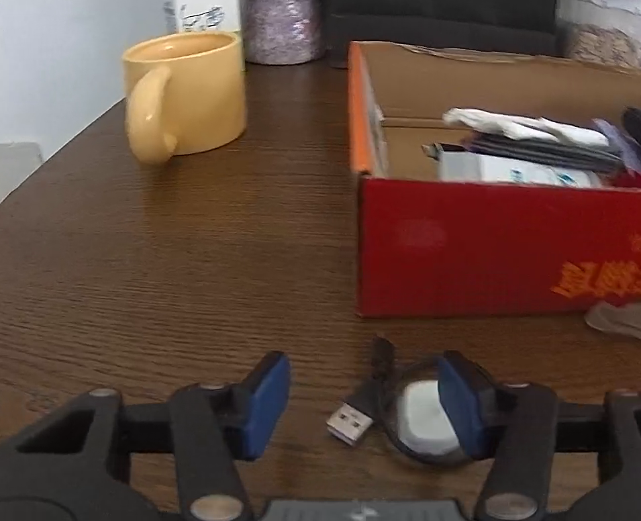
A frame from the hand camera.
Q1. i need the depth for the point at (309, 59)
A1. 56.5 cm

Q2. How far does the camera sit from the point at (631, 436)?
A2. 7.1 cm

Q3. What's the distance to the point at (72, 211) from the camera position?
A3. 30.8 cm

